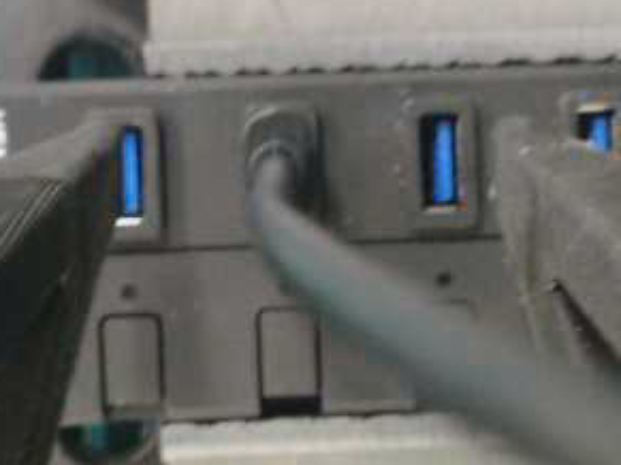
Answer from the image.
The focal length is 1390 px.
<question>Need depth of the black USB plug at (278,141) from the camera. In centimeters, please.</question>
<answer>17.9 cm</answer>
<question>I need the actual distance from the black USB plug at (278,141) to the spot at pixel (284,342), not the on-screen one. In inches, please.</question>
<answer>1.0 in</answer>
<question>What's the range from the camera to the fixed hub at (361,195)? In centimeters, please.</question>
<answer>18.2 cm</answer>
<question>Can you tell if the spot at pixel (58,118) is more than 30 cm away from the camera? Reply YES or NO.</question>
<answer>NO</answer>
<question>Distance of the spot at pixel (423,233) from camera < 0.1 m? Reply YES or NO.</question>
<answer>NO</answer>
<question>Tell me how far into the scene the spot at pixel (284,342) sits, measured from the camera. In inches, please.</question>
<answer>7.2 in</answer>
